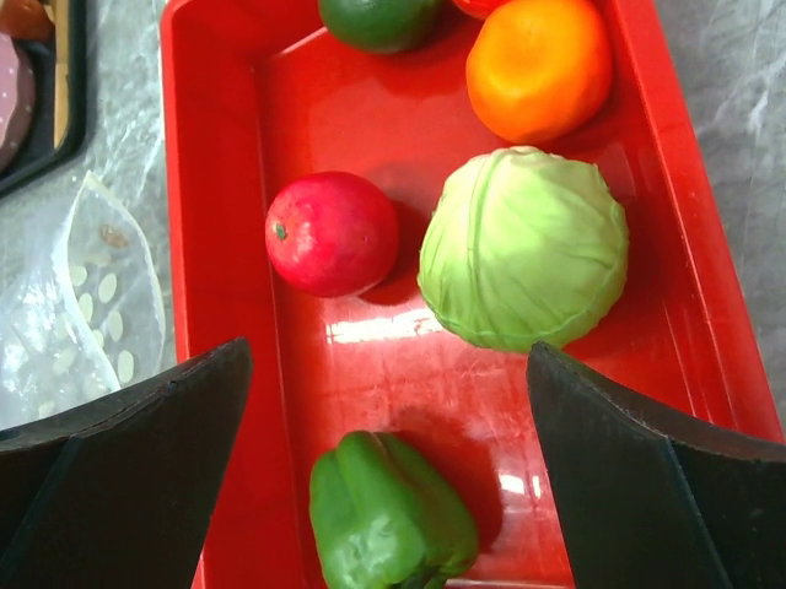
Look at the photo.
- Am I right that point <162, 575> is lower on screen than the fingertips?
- yes
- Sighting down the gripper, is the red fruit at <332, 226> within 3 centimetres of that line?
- no
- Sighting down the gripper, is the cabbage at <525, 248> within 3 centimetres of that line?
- no
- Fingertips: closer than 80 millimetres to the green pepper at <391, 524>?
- no
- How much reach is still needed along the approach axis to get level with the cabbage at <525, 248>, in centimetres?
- 6.0 centimetres
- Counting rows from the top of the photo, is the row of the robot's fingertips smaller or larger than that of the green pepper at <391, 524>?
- smaller
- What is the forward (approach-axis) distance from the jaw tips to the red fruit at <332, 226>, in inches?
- 4.5 inches
